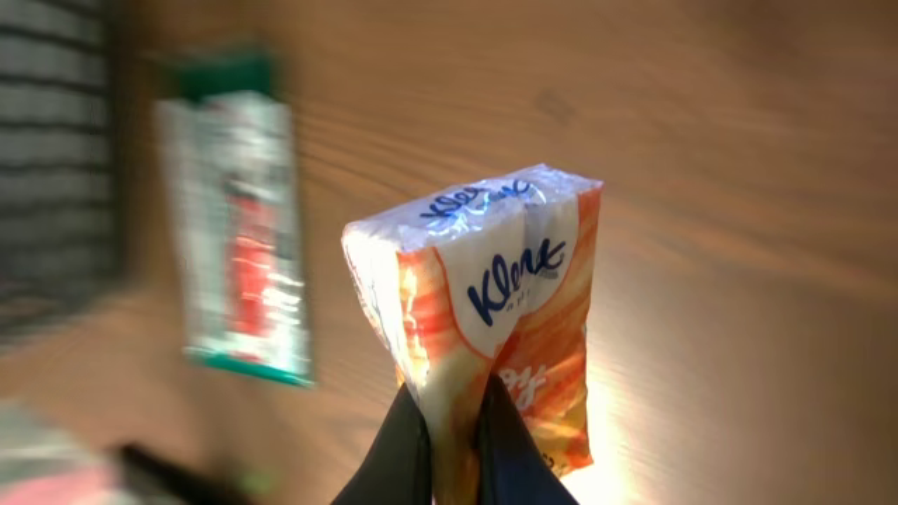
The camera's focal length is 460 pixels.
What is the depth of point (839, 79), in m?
0.219
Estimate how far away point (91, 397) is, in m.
0.572
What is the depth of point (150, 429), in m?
0.534
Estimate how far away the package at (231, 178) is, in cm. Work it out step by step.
Actual size ≈ 28.3 cm
Endpoints: (216, 56), (256, 374)
Apparent size = √((256 - 216)² + (374 - 56)²) = 321 px
Depth = focal length · actual size / apparent size = 460 · 28.3 / 321 = 40.6 cm
